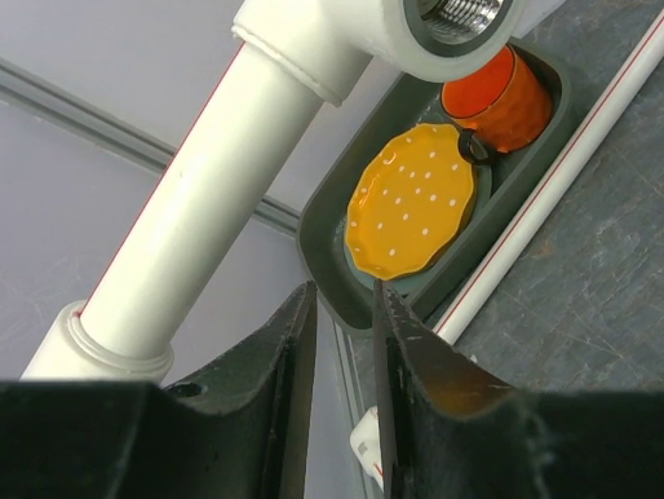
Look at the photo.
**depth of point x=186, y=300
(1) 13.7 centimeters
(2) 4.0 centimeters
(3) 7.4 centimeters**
(1)

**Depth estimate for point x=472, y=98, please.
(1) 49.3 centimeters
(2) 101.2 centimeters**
(1)

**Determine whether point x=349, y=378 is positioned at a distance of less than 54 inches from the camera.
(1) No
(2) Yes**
(2)

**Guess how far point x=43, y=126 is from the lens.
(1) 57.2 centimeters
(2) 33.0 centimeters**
(1)

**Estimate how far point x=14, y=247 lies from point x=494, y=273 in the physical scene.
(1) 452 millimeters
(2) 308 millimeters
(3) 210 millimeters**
(1)

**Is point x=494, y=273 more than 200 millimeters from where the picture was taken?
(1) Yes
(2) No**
(1)

